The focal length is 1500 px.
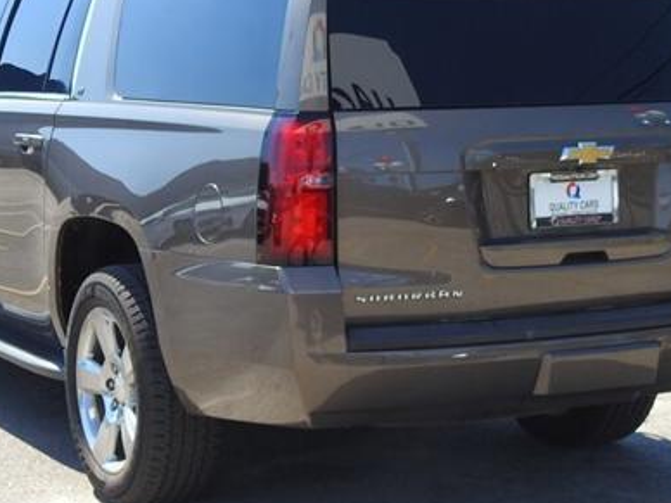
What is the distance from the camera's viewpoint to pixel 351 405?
4407 millimetres

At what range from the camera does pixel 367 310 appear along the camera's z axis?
4358 mm

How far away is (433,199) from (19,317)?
2249 millimetres

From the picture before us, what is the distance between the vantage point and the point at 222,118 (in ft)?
15.2

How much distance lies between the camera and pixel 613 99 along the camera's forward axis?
15.5 feet

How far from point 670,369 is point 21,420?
115 inches

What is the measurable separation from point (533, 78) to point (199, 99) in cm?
107

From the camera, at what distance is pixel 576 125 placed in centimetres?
458

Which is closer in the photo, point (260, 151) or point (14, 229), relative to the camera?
point (260, 151)

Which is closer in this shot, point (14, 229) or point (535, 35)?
point (535, 35)

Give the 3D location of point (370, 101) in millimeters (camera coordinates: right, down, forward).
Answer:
(105, -445, 4419)

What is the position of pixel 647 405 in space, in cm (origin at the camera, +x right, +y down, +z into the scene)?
(120, 59, 574)

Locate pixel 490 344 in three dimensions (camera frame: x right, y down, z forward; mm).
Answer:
(458, 276, 4431)

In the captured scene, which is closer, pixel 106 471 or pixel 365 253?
pixel 365 253

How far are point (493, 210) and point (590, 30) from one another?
0.75 m

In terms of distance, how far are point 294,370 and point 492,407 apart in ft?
2.12

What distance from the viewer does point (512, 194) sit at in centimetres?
450

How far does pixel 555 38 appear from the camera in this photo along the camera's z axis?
4.73 m

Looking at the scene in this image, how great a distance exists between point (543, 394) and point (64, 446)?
2.26 meters

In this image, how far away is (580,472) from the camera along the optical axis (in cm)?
563

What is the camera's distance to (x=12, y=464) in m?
5.73
